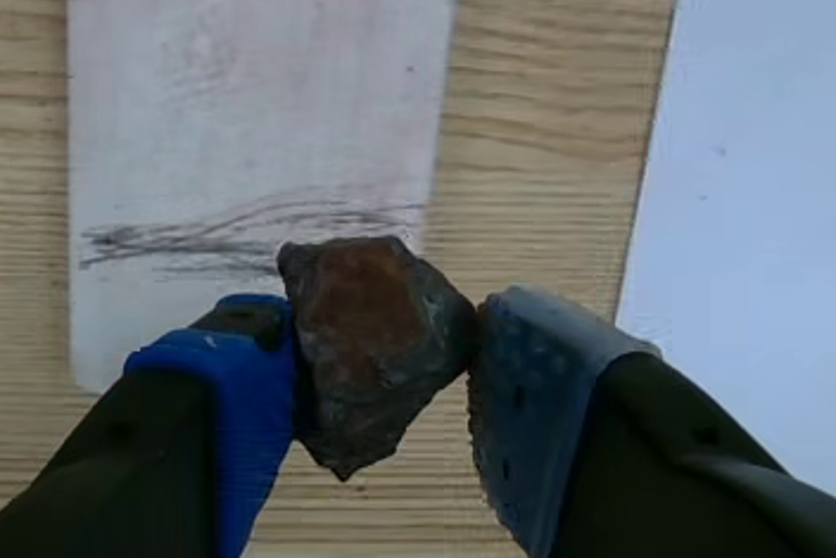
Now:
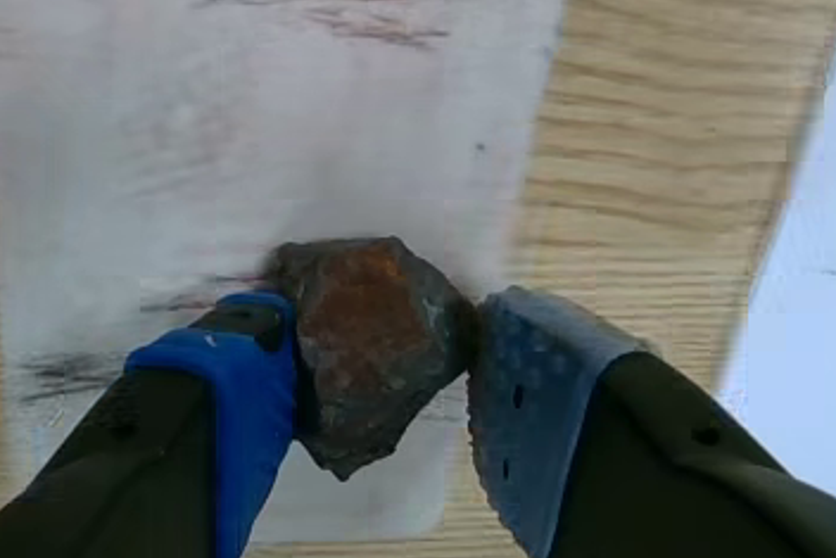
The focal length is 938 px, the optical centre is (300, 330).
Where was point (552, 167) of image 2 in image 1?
[472, 106]
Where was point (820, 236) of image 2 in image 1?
[686, 164]
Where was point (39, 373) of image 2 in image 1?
[93, 245]
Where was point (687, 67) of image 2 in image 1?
[565, 28]
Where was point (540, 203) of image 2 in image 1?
[466, 133]
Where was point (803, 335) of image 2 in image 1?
[687, 251]
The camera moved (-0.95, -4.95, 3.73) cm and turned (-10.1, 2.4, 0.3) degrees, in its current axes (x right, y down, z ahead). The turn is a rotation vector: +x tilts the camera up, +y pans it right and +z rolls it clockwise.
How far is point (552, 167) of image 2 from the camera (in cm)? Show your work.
Same point in image 1: (472, 106)
Lens distortion: small
Corrected for the turn = (472, 106) rotated by (10.1, -2.4, -0.3) degrees = (439, -77)
Parallax in y = -77 − 167 = -244 px
Pixels from centre = -77 − 330 = -407 px
Depth = (focal length × move down − pixels from centre × move ahead) / parallax = (938 × (-4.95) − (-407) × 3.73) / (-244) = (-4643.1 − (-1518.11)) / (-244) = -3124.99 / (-244) = 12.8 cm
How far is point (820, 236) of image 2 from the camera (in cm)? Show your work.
Same point in image 1: (686, 164)
Lens distortion: small
Corrected for the turn = (686, 164) rotated by (10.1, -2.4, -0.3) degrees = (657, -12)
Parallax in y = -12 − 236 = -248 px
Pixels from centre = -12 − 330 = -342 px
Depth = (focal length × move down − pixels from centre × move ahead) / parallax = (938 × (-4.95) − (-342) × 3.73) / (-248) = (-4643.1 − (-1275.66)) / (-248) = -3367.44 / (-248) = 13.6 cm
